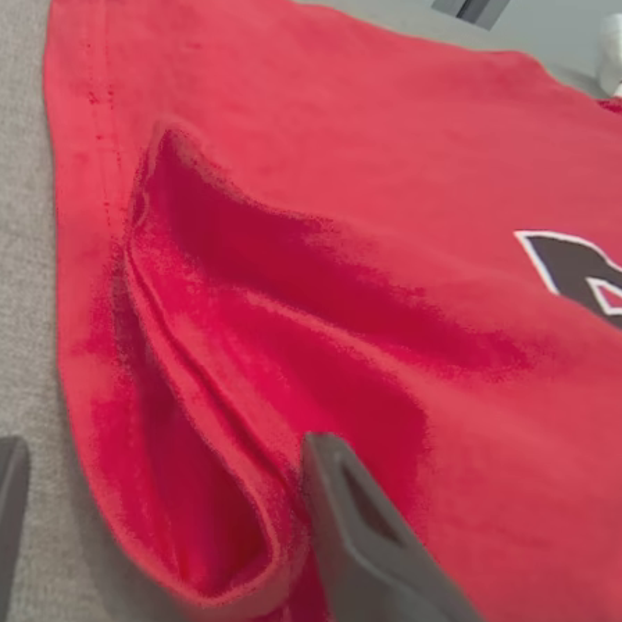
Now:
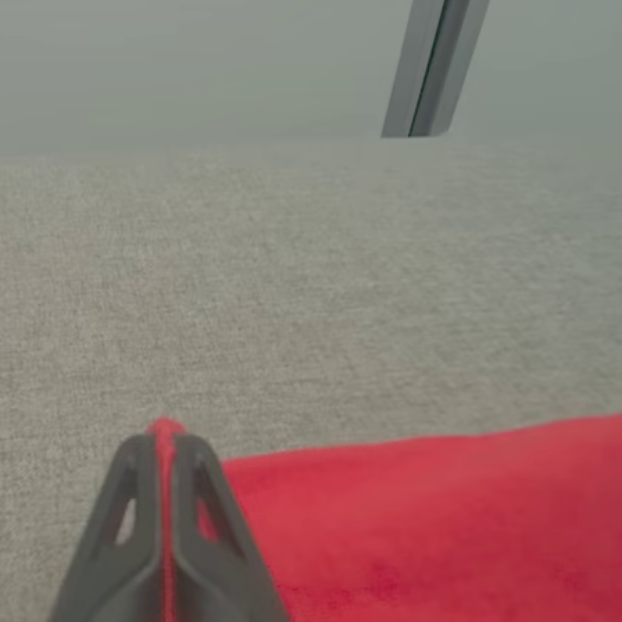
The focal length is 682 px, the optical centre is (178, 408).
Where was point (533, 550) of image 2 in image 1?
[393, 153]
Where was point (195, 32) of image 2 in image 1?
out of view
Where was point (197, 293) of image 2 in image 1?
out of view
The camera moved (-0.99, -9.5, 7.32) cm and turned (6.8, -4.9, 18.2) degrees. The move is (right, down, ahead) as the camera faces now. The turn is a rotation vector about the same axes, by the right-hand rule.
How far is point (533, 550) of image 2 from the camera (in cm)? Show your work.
Match in image 1: (393, 153)
Lens distortion: small
Without the rotation = (393, 153) rotated by (-6.8, 4.9, -18.2) degrees = (370, 174)
Shift in y = 174 - 550 = -376 px
Pixels from centre = 174 - 408 = -234 px
Depth = (focal length * move down - pixels from centre * move ahead) / shift = (682 * (-9.5) - (-234) * 7.32) / (-376) = (-6479 - (-1712.88)) / (-376) = -4766.12 / (-376) = 12.7 cm
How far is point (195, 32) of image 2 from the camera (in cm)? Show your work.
Match in image 1: out of view, so can't triangulate
Depth by eye ≈ 49.5 cm
